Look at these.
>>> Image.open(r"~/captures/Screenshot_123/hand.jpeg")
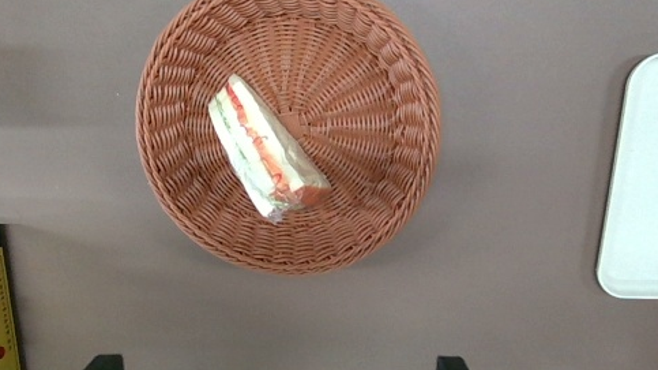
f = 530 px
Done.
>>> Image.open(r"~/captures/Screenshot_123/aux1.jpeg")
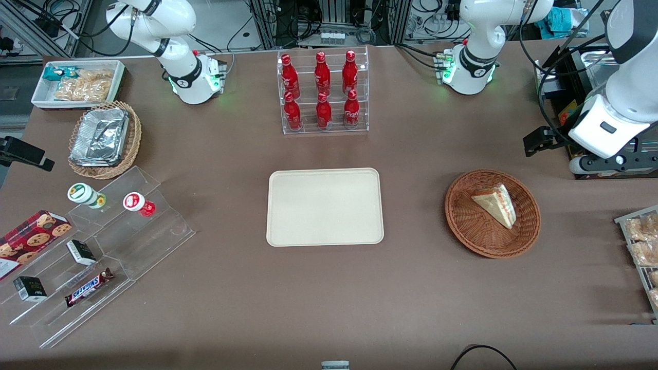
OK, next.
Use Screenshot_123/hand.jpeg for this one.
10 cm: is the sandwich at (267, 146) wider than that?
No.
